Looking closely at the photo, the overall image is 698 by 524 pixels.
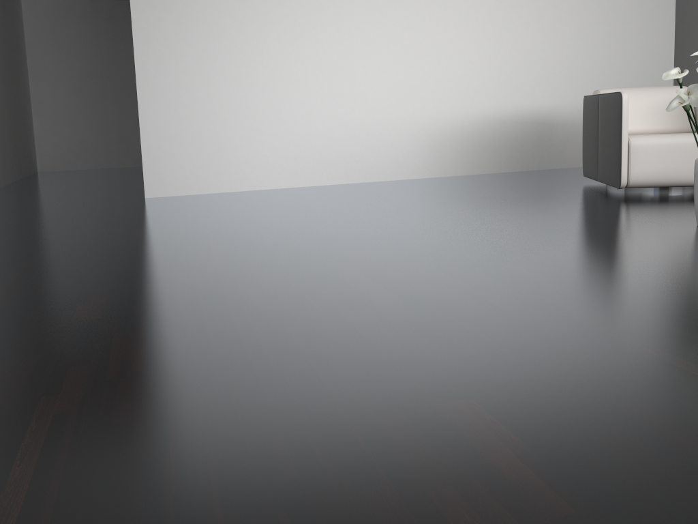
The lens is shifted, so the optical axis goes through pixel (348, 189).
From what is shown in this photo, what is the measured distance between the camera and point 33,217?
151 inches

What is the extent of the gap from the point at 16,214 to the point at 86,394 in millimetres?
3237

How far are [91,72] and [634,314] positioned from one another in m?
7.99

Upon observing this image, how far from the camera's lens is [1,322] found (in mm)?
1752

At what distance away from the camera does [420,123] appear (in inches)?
210

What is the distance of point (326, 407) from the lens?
45.6 inches

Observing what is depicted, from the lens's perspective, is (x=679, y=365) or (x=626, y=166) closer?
(x=679, y=365)

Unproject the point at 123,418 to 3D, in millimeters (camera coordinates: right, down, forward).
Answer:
(-430, 436, 1146)

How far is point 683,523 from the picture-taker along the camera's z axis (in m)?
0.80

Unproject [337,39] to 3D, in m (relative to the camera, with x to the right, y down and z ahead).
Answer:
(-0.10, -1.25, 5.02)

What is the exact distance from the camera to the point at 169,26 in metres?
4.60

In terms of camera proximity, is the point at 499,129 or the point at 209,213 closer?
the point at 209,213

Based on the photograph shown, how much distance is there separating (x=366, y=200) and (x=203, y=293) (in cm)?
217

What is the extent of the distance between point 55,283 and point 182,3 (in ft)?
9.90

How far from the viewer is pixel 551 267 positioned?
214 centimetres

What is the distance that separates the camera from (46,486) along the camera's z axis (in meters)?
0.94

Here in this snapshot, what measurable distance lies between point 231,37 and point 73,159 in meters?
4.48

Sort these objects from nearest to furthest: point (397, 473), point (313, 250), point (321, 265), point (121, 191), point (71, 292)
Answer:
point (397, 473)
point (71, 292)
point (321, 265)
point (313, 250)
point (121, 191)

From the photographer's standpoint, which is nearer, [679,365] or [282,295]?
[679,365]

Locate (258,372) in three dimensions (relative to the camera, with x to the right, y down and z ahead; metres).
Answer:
(-0.20, 0.41, 1.33)

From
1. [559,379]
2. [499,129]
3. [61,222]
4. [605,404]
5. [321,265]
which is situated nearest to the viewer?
[605,404]

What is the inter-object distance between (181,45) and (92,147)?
423 centimetres

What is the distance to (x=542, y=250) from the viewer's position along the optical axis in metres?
2.40
